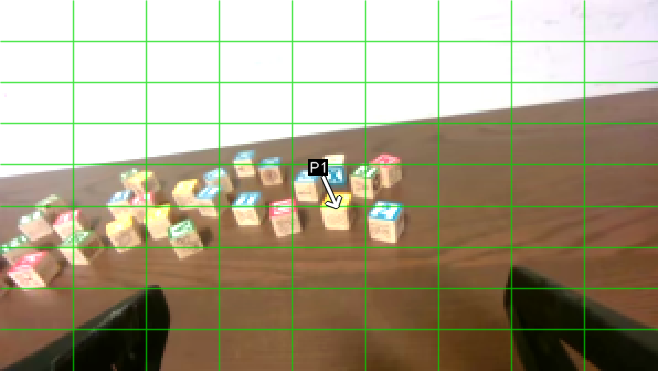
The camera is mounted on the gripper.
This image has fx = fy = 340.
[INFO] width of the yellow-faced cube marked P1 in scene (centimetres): 3.5
